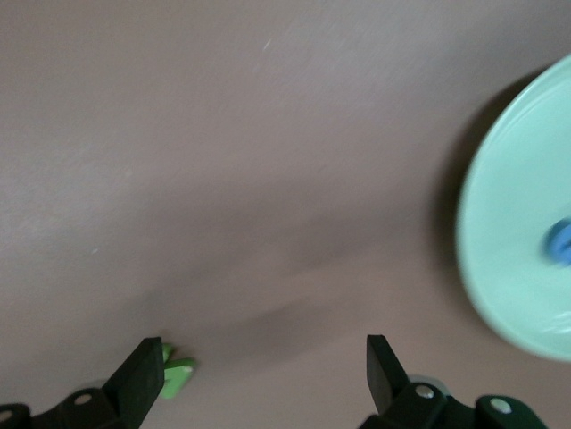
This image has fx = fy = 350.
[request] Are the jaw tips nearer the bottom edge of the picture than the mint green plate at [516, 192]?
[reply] yes
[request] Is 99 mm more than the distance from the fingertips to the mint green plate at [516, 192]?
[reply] no
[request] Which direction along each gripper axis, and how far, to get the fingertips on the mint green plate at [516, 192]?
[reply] 158 mm right / 68 mm up / 63 mm forward
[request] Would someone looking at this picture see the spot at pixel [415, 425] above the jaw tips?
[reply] no
